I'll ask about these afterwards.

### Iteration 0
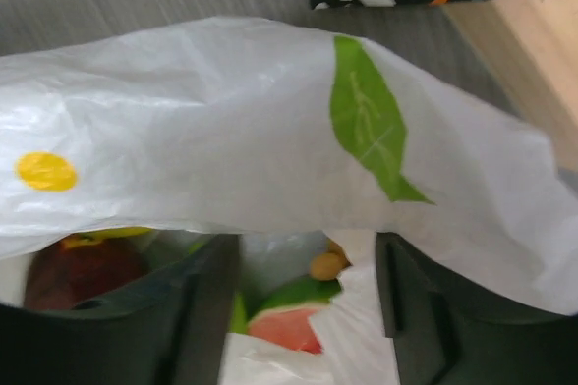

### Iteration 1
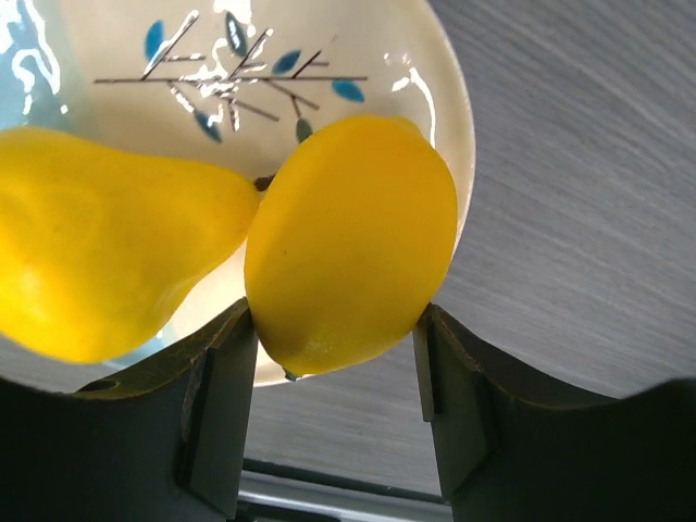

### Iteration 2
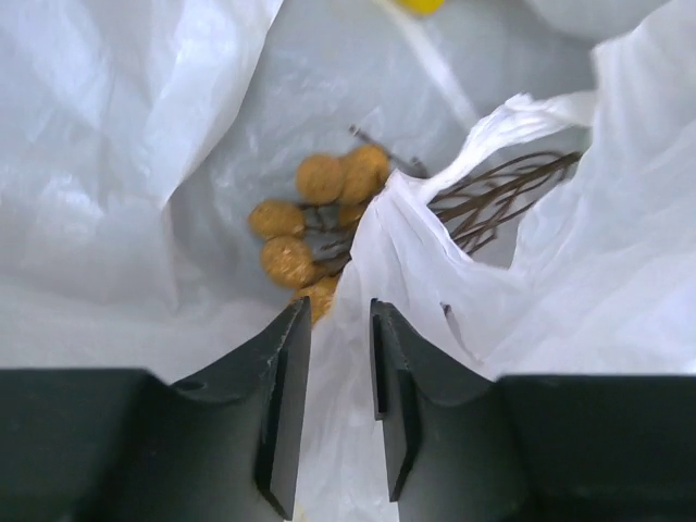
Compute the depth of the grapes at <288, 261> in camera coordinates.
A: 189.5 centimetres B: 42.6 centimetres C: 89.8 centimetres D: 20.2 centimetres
D
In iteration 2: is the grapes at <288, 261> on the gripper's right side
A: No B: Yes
A
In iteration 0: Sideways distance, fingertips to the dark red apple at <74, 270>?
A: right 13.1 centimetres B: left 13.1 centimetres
B
